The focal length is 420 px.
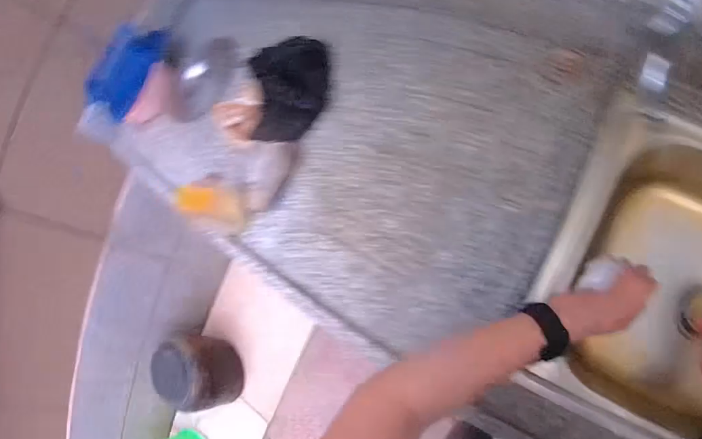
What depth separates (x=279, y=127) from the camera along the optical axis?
0.80 meters

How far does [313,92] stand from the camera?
30.75 inches

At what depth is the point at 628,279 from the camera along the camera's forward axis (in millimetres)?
385

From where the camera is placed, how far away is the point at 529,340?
37.6 cm

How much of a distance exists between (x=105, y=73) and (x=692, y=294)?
5.768 ft

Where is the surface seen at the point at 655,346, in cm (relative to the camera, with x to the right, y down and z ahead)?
(52.0, 22.7, 55.9)

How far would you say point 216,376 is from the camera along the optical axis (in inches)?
75.83

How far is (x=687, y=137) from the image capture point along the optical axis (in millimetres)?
454

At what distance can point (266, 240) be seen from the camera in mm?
782

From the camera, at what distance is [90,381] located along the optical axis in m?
1.69

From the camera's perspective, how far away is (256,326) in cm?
179.2

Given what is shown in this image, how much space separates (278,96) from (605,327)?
0.70 meters

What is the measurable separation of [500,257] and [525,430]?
24.8cm

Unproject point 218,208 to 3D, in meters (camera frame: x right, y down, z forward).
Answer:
(-0.242, -0.020, 0.733)

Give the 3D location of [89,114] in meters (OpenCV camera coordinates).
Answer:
(-1.003, -0.383, 1.316)
